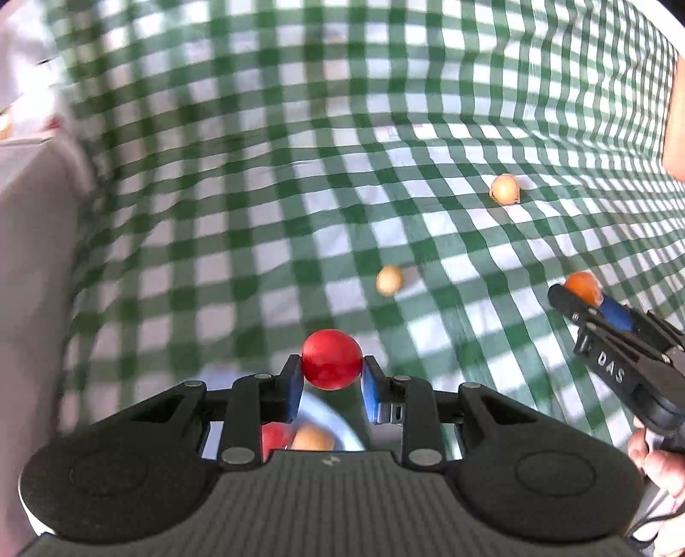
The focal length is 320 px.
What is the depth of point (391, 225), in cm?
31.5
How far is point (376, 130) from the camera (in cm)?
39.8
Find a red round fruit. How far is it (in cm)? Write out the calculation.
Position in the image: (332, 356)
Edge pixels: (332, 329), (332, 390)
Size in pixels = 390 − 329 = 61 px
True size ≈ 2.8 cm
Distance from the camera = focal length × true size / size in pixels = 320 × 2.8 / 61 = 14.7 cm
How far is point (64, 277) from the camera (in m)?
0.238
